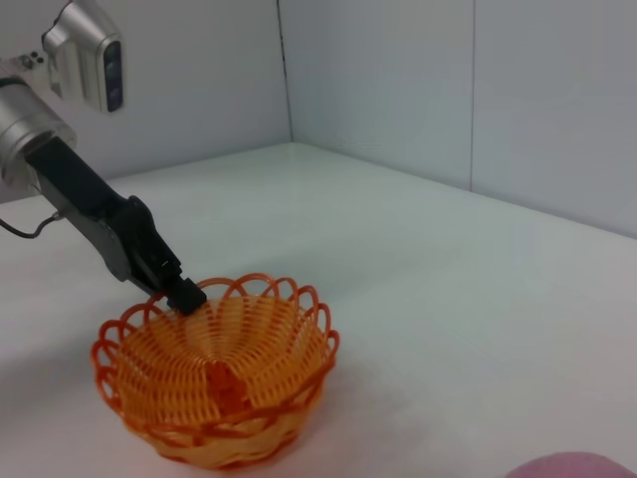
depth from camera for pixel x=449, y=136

0.678 meters.

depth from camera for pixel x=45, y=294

0.512 meters.

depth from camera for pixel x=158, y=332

0.374 meters.

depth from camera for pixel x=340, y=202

0.673 meters.

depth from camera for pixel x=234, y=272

0.523 meters.

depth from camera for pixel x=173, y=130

0.880 meters.

